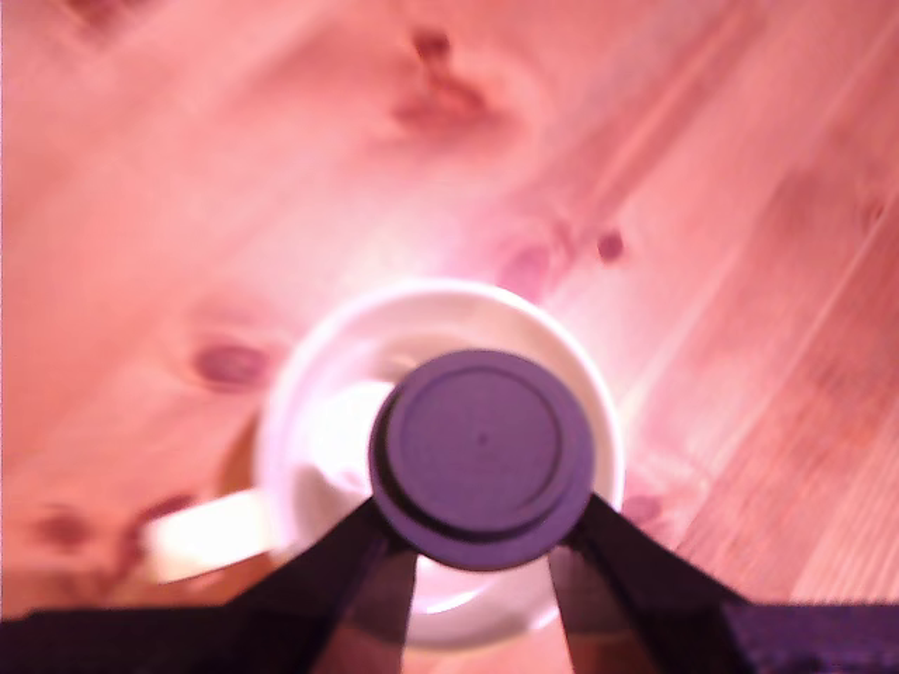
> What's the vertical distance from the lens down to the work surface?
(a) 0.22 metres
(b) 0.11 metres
a
